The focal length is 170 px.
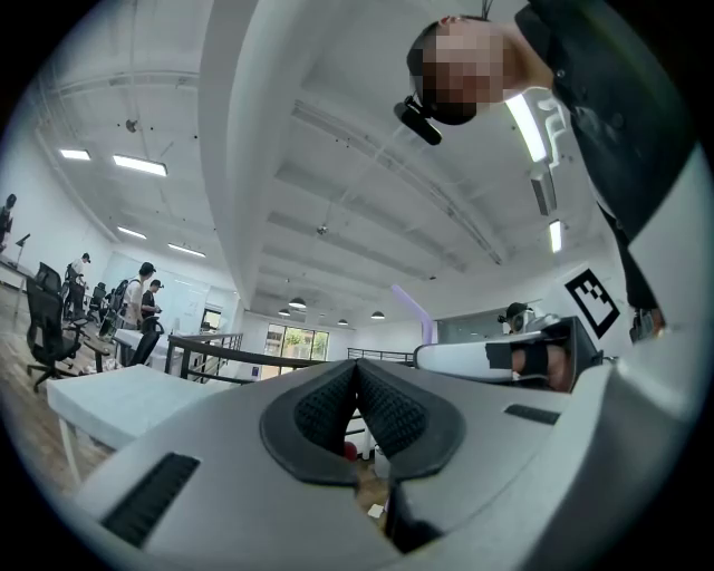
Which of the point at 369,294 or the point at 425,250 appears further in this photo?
the point at 369,294

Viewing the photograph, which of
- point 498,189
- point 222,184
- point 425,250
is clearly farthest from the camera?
point 425,250

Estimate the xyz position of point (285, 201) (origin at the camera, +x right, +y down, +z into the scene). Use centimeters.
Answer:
(-146.0, -167.6, 310.7)

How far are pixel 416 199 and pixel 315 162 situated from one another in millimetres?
1848

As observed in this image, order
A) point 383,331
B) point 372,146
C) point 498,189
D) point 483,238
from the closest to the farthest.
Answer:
point 372,146, point 498,189, point 483,238, point 383,331

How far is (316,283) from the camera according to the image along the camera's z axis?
6.767 meters

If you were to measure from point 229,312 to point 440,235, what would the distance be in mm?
6728

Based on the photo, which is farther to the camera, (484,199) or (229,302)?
(229,302)

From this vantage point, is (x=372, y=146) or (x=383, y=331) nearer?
(x=372, y=146)

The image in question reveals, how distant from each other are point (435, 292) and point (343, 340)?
4468 mm

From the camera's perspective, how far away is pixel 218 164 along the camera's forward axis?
31.14 inches

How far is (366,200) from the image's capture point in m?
2.949

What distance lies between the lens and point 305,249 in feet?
15.505

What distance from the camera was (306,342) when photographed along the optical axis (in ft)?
23.137

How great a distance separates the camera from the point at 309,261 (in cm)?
522.3

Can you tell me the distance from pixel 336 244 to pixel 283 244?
5.263ft

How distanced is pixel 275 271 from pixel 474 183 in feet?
20.920

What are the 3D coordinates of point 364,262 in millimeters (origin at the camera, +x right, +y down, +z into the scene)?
(255, -633, 5251)

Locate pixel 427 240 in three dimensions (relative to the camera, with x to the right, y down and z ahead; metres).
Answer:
(1.796, -1.063, 3.955)

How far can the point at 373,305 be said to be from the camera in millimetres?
7820

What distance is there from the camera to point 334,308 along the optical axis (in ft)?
25.322

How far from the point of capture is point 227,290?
4954mm

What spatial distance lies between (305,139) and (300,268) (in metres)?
4.202
